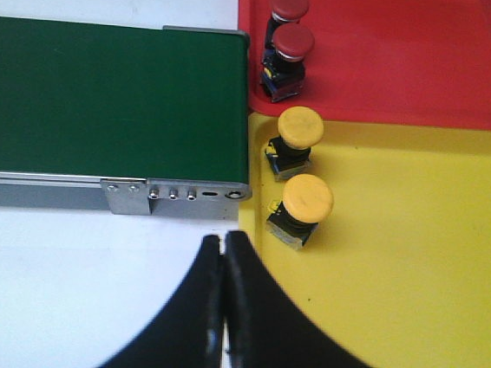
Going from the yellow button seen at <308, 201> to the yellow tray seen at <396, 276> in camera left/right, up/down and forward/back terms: 0.085 metres right, 0.070 metres down and 0.053 metres forward.
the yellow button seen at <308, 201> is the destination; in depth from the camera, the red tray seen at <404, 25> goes closer
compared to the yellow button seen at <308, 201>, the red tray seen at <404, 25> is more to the right in this shot.
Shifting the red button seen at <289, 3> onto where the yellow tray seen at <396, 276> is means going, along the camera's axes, 0.084 metres right, 0.244 metres down and 0.040 metres back.
